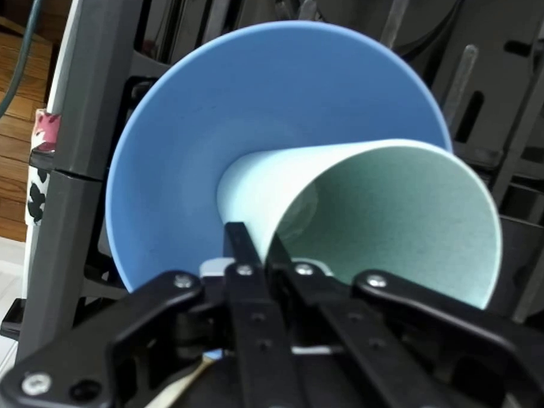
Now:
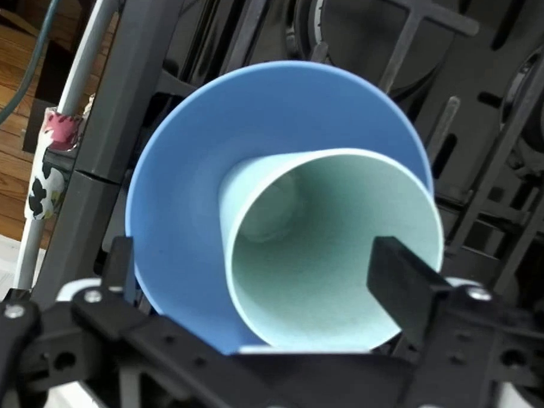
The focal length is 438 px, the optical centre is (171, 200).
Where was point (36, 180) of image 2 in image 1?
[32, 184]
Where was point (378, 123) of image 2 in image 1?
[376, 82]
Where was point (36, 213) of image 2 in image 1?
[36, 219]
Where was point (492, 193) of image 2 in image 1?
[529, 153]
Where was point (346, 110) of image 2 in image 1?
[337, 72]
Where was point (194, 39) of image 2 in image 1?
[169, 15]
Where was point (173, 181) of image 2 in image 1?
[155, 171]
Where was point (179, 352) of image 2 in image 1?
on the gripper
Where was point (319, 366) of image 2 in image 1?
on the gripper
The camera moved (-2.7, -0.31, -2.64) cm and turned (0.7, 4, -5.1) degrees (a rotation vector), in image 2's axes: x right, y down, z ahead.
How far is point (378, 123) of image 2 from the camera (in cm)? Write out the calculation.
Same point in image 1: (376, 82)
Lens distortion: small
With the camera's turn undone = (376, 82) rotated by (-0.7, -4, 5.1) degrees = (348, 108)
Parallax in x = 348 - 378 = -30 px
Pixels from centre = 348 - 171 = 177 px
Depth = (focal length × move right - pixels from centre × move ahead) / parallax = (438 × (-2.7) - 177 × (-2.64)) / (-30) = (-1182.6 - (-467.28)) / (-30) = -715.32 / (-30) = 23.8 cm
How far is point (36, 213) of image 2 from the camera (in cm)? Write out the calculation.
Same point in image 1: (36, 219)
Lens distortion: small
With the camera's turn undone = (36, 219) rotated by (-0.7, -4, 5.1) degrees = (0, 211)
Parallax in x = 0 - 36 = -36 px
Pixels from centre = 0 - 171 = -171 px
Depth = (focal length × move right - pixels from centre × move ahead) / parallax = (438 × (-2.7) - (-171) × (-2.64)) / (-36) = (-1182.6 - 451.44) / (-36) = -1634.04 / (-36) = 45.4 cm
